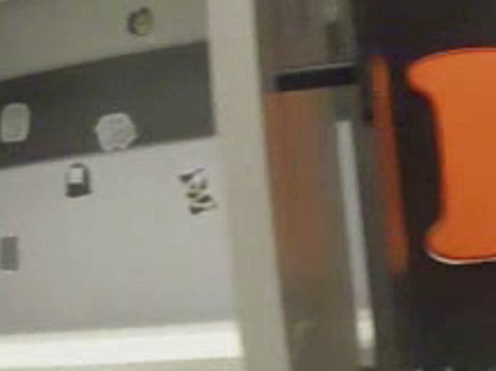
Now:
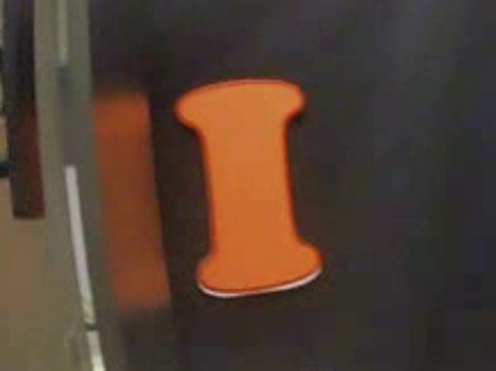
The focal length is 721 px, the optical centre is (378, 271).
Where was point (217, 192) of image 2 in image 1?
[449, 159]
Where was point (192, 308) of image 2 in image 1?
[425, 273]
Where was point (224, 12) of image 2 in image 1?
out of view
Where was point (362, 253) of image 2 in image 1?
out of view
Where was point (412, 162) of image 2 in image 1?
out of view
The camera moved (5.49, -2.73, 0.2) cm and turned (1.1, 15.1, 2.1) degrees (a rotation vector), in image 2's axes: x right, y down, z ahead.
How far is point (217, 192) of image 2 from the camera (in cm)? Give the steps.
In image 1: (449, 159)
Lens distortion: too large to triangulate
Depth by eye ≈ 89.5 cm
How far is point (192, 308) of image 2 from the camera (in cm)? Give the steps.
In image 1: (425, 273)
Lens distortion: too large to triangulate
Depth by eye ≈ 90.0 cm
